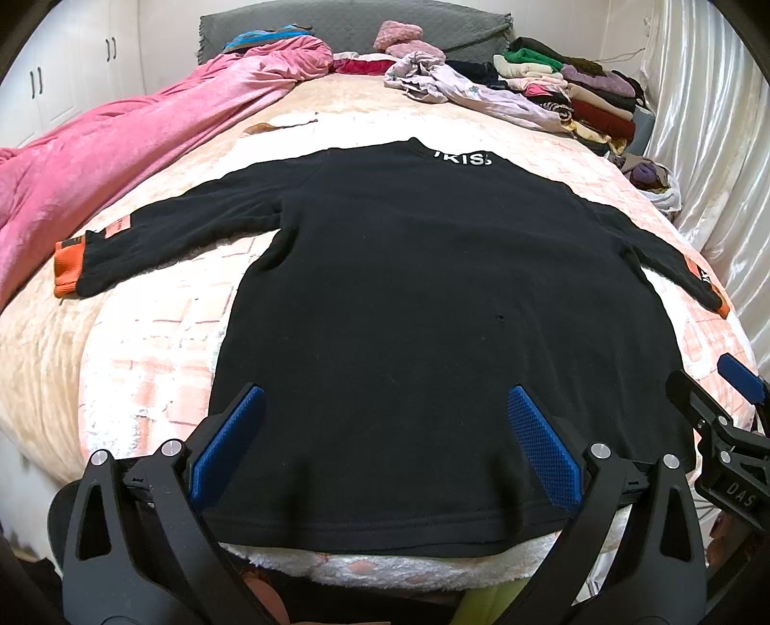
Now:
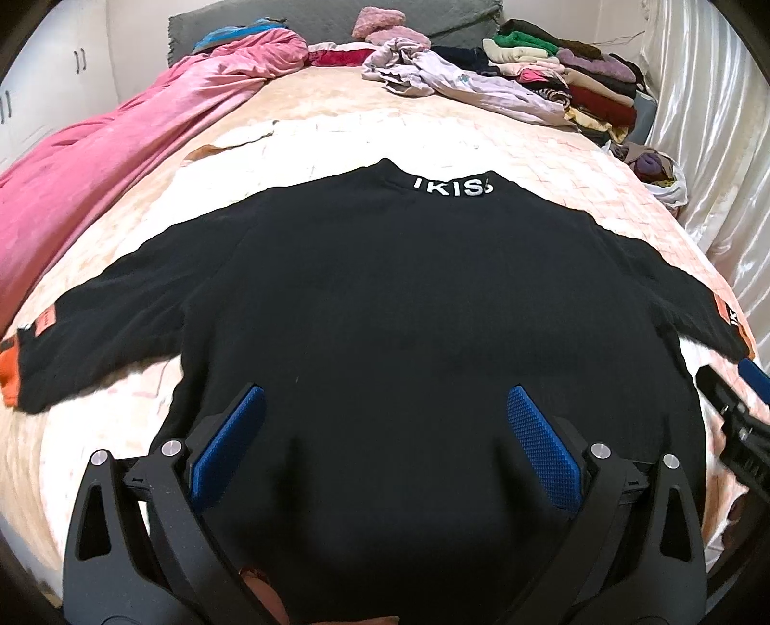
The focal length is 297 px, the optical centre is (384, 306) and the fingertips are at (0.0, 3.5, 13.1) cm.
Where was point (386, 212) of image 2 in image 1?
[413, 169]
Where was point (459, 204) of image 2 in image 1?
[466, 170]
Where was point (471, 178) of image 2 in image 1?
[475, 153]
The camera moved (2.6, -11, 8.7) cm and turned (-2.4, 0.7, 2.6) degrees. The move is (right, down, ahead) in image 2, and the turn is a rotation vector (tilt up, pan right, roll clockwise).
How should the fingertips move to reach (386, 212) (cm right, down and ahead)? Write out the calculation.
In image 1: (413, 169)
Lens distortion: too large to triangulate
Estimated depth ≈ 25.2 cm
Right of the camera ≈ 0.1 cm
Down from the camera ≈ -8.2 cm
Offset = (right, down, depth) - fingertips = (0.1, -8.2, 25.2) - (0.0, 3.5, 13.1) = (0.1, -11.7, 12.1) cm
Is that point where the fingertips would close? no
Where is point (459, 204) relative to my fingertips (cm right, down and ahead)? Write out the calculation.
In image 1: (466, 170)
Lens distortion: too large to triangulate
Estimated depth ≈ 27.0 cm
Right of the camera ≈ 7.3 cm
Down from the camera ≈ -9.9 cm
Offset = (right, down, depth) - fingertips = (7.3, -9.9, 27.0) - (0.0, 3.5, 13.1) = (7.3, -13.4, 13.9) cm
Is that point where the fingertips would close? no
